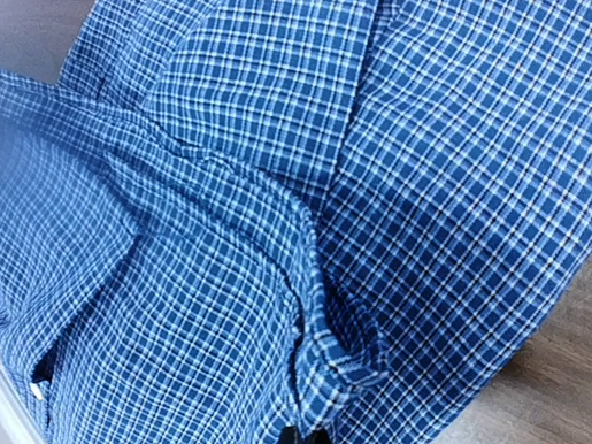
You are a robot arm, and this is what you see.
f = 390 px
Find the depth of the spot at pixel (222,178). 14.3 cm
Find the depth of the spot at pixel (92,85). 20.3 cm
Find the depth of the spot at pixel (74,131). 17.3 cm
Find the depth of the spot at pixel (537,124). 10.1 cm
Find the depth of the spot at pixel (8,150). 17.2 cm
